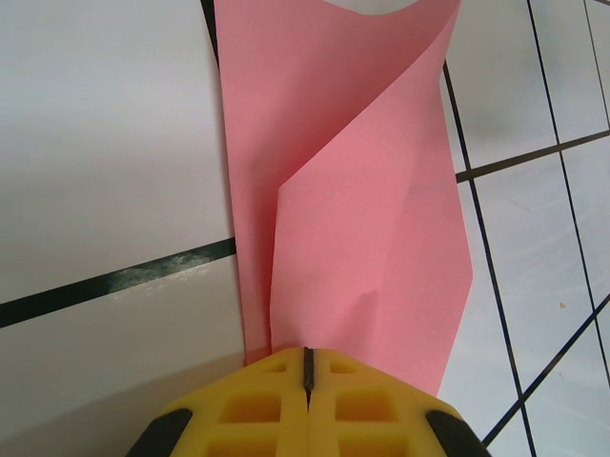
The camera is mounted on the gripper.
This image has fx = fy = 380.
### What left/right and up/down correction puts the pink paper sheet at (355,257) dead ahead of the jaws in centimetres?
right 1 cm, up 2 cm

